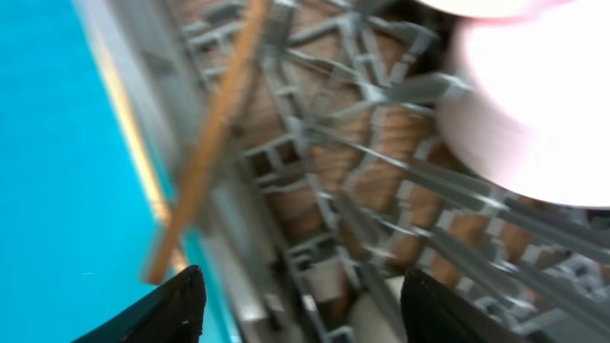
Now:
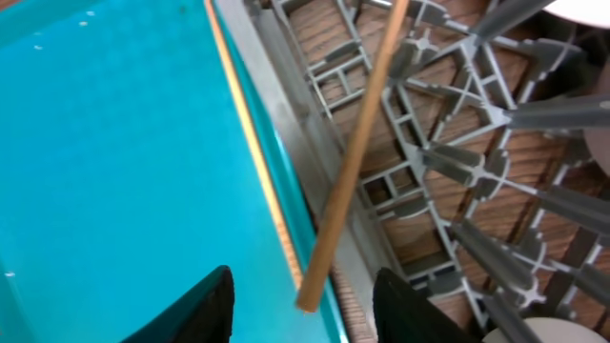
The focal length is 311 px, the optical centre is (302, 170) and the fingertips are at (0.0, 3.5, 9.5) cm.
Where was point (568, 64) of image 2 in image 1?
[430, 50]
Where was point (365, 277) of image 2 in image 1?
[226, 252]
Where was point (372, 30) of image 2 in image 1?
out of view
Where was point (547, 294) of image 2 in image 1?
[398, 252]
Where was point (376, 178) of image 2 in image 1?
[259, 150]
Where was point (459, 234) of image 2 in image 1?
[338, 206]
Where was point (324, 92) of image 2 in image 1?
[207, 59]
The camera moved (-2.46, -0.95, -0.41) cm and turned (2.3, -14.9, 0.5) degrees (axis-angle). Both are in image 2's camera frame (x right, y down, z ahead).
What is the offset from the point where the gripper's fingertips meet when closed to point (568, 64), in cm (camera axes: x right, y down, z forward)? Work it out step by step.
Same point in image 1: (430, 50)
Lens distortion: small, but the shift is too small to rely on once the turn is undone
Estimated depth ~ 17.6 cm
Right of the camera ~ 15.3 cm
Down from the camera ~ -6.1 cm
From the fingertips = (right, down, depth) - fingertips = (15.3, -6.1, 17.6) - (0.0, 3.5, 9.5) = (15.3, -9.6, 8.1) cm
Between the fingers? no
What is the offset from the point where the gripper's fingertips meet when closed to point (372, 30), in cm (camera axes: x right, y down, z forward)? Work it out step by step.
Same point in image 1: out of view, so can't triangulate
Estimated depth ~ 19.9 cm
Right of the camera = (x - centre x) * depth / focal length = (372 - 302) * 19.9 / 311 = 4.5 cm
Down from the camera = (y - centre y) * depth / focal length = (30 - 170) * 19.9 / 311 = -9.0 cm
From the fingertips = (right, down, depth) - fingertips = (4.5, -9.0, 19.9) - (0.0, 3.5, 9.5) = (4.5, -12.5, 10.4) cm
Between the fingers? no
